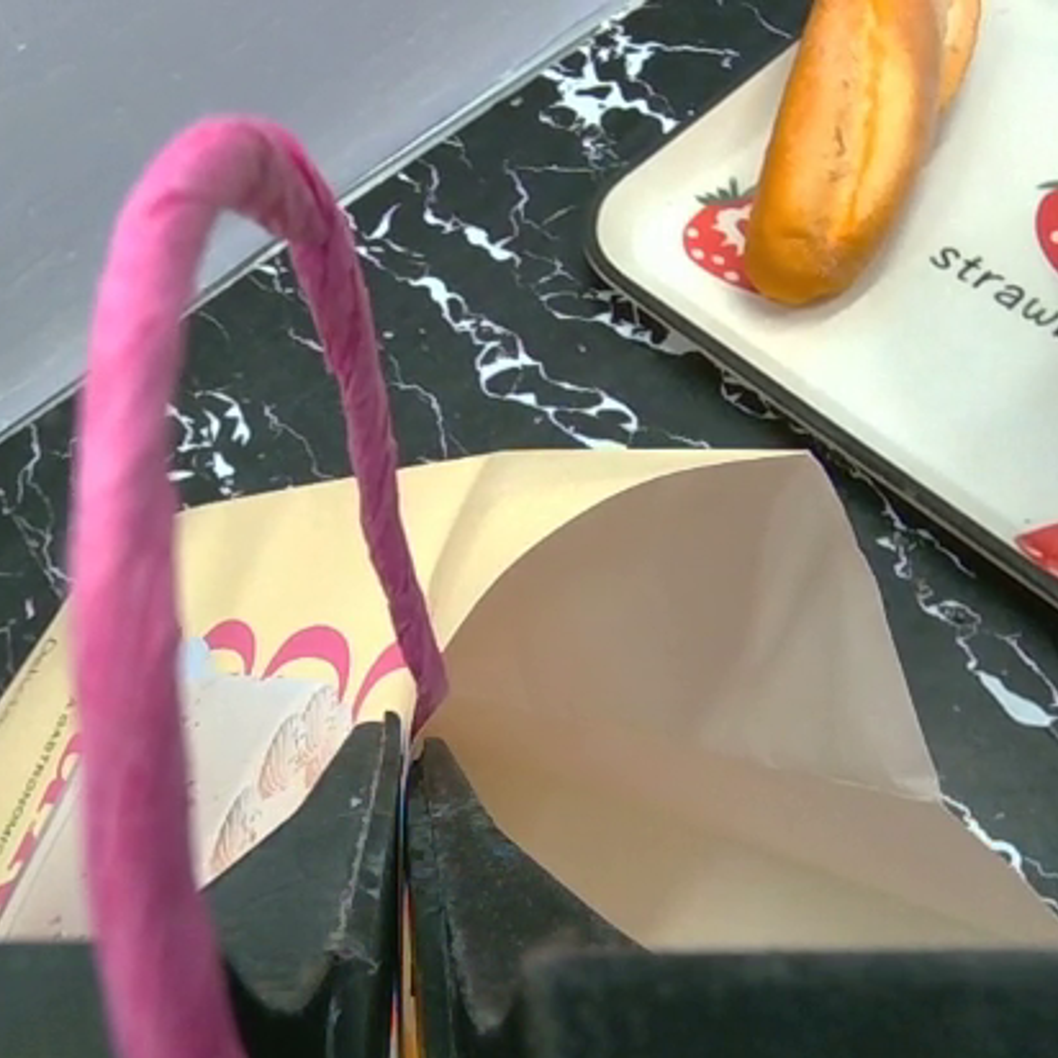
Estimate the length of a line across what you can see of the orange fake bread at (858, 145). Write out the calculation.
Real span ≈ 5.6 cm
Opposite edges: (777, 120), (920, 164)
Span in the image = √((920 - 777)² + (164 - 120)²) = 150 px
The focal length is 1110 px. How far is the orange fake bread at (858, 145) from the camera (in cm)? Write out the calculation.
Distance from the camera = focal length × real span / span in the image = 1110 × 5.6 / 150 = 41.4 cm
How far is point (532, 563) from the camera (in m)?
0.15
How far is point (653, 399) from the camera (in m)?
0.44
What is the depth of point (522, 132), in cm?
52.7
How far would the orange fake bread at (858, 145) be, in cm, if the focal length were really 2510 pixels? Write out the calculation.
Distance from the camera = focal length × real span / span in the image = 2510 × 5.6 / 150 = 93.7 cm
